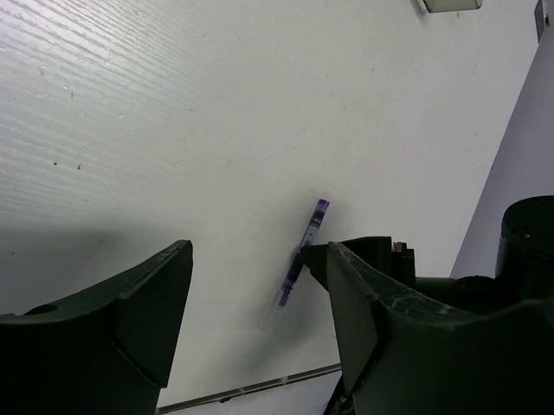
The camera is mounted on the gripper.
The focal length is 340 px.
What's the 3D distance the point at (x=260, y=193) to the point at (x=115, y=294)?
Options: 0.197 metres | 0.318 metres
0.197 metres
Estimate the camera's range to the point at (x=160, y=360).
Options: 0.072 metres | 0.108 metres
0.108 metres
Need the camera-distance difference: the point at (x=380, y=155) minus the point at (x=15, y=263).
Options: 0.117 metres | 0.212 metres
0.212 metres
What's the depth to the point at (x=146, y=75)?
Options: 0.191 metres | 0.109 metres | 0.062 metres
0.191 metres
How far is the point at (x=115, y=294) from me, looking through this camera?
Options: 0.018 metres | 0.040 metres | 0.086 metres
0.086 metres
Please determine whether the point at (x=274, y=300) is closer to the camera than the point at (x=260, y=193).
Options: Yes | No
No
